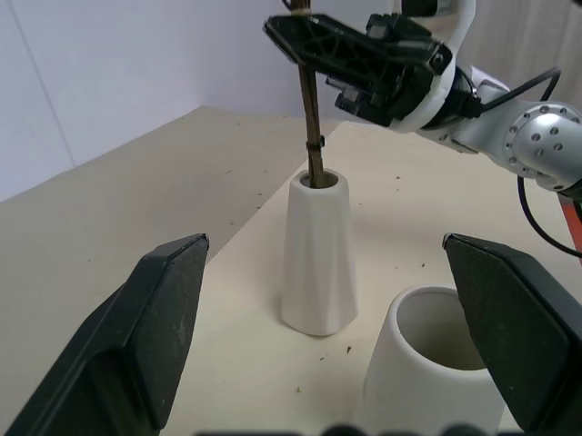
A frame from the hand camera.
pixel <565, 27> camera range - 95.9cm
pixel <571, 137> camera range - 24.8cm
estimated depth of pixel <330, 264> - 28.2cm
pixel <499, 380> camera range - 7.7cm
